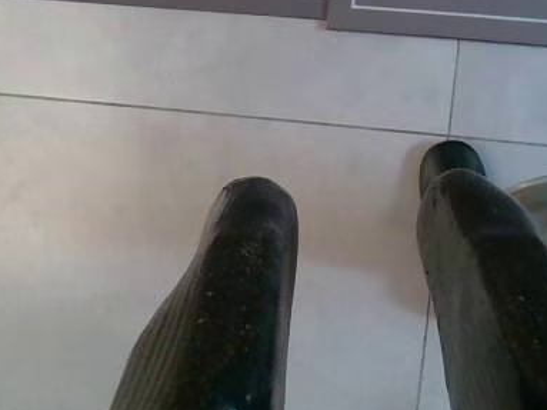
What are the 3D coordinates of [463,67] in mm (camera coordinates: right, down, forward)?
(198, -143, 584)

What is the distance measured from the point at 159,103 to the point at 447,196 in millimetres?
585

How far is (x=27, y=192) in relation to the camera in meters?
0.688

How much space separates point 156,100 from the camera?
64.5 centimetres

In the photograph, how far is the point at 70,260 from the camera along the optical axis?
0.692m

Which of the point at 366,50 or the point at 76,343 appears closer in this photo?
the point at 366,50

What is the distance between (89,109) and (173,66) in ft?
0.356

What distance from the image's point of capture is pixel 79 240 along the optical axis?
0.686 metres

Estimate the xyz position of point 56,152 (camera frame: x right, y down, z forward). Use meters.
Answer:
(-0.245, -0.061, 0.674)

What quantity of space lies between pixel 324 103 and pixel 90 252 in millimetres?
318

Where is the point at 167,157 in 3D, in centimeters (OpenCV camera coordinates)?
(-11.6, -5.3, 65.3)

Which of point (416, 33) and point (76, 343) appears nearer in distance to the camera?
point (416, 33)

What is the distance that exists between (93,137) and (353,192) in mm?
297

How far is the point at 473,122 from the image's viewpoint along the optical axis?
59.1 centimetres

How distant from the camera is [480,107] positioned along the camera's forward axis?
1.927 ft

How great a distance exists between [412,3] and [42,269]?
513 millimetres

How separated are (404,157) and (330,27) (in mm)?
158

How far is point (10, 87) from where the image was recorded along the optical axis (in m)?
0.670

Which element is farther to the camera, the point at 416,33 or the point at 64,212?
the point at 64,212

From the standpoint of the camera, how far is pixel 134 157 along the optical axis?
2.162ft

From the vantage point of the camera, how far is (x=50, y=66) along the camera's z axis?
0.658m
